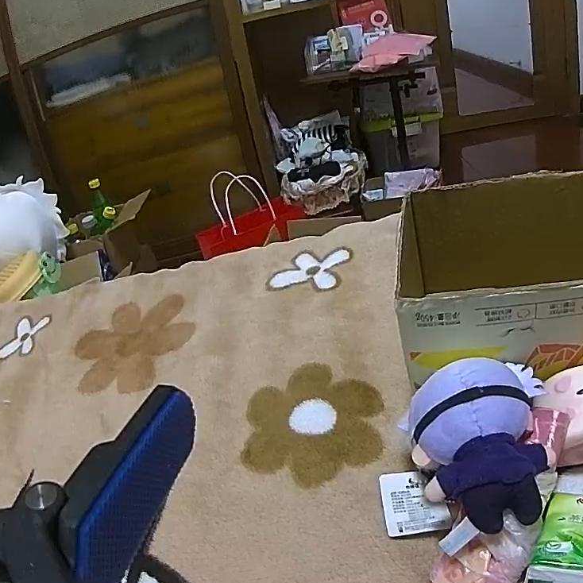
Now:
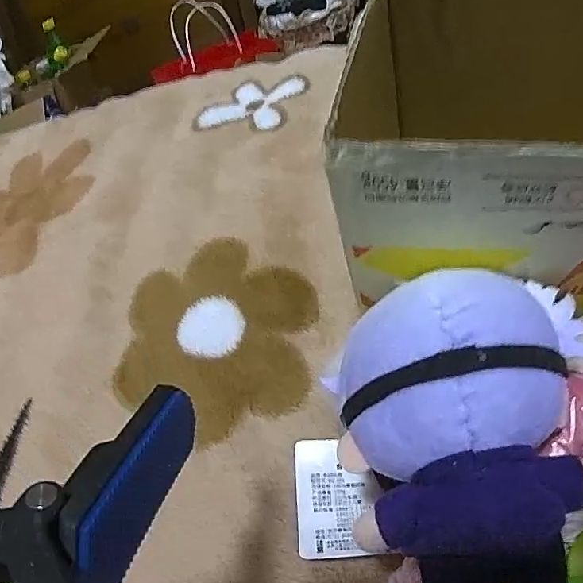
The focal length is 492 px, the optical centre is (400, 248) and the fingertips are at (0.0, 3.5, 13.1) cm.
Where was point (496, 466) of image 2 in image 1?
[494, 443]
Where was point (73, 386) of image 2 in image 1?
[208, 462]
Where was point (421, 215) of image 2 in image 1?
[445, 332]
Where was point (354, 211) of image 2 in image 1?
[411, 333]
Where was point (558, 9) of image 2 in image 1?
[519, 197]
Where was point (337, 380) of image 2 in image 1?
[407, 422]
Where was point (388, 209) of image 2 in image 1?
[429, 330]
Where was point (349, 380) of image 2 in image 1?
[415, 417]
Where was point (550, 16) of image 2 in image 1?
[514, 202]
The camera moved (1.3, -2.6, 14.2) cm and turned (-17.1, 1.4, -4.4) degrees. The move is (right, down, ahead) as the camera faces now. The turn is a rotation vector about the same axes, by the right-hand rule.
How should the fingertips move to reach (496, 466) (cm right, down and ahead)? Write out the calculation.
In image 1: (494, 443)
Lens distortion: large, but it has little effect on this depth
With the camera's turn undone = (494, 443) rotated by (17.1, -1.4, 4.4) degrees = (467, 292)
Shift in y = 292 - 466 = -174 px
Pixels from centre = 292 - 248 = 44 px
Depth = (focal length * move down - pixels from centre * move ahead) / shift = (492 * (-2.6) - 44 * 14.2) / (-174) = (-1279.2 - 624.8) / (-174) = -1904 / (-174) = 10.9 cm
Right of the camera ~ 2.3 cm
Down from the camera ~ 5.3 cm
Offset = (right, down, depth) - fingertips = (2.3, 5.3, 10.9) - (0.0, 3.5, 13.1) = (2.3, 1.8, -2.2) cm
Between the fingers? maybe
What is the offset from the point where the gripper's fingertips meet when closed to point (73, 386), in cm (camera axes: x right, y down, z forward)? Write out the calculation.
In image 1: (208, 462)
Lens distortion: too large to triangulate
Depth ~ 20.7 cm
Right of the camera ~ -17.0 cm
Down from the camera ~ 7.2 cm
Offset = (right, down, depth) - fingertips = (-17.0, 7.2, 20.7) - (0.0, 3.5, 13.1) = (-17.0, 3.7, 7.6) cm
Between the fingers? no
